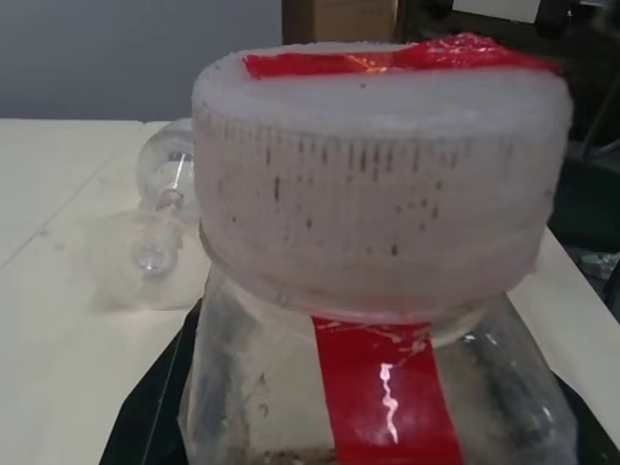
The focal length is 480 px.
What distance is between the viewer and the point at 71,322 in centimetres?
27.5

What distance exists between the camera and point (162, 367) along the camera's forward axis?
7.1 cm

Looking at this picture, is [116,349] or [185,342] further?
[116,349]

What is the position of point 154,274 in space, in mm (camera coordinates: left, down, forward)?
(101, 28, 309)

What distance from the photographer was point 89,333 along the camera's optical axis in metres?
0.268

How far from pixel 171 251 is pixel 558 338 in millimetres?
250

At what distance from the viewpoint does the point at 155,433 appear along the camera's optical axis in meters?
0.061

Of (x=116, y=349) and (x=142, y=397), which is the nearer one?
(x=142, y=397)

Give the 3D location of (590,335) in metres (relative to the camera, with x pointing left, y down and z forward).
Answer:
(-0.164, 0.061, 0.280)

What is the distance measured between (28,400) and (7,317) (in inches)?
2.89

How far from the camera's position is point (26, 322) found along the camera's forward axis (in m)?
0.274

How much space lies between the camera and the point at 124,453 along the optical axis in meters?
0.059

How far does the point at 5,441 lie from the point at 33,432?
0.039 ft

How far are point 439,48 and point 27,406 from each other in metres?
0.246

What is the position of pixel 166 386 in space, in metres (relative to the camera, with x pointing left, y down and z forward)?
(0.021, 0.022, 0.068)

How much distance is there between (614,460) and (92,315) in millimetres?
276

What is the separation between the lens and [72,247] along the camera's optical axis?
13.39 inches

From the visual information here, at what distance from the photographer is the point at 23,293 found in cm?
29.7

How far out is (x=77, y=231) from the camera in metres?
0.360

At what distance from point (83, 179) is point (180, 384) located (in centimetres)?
42.9
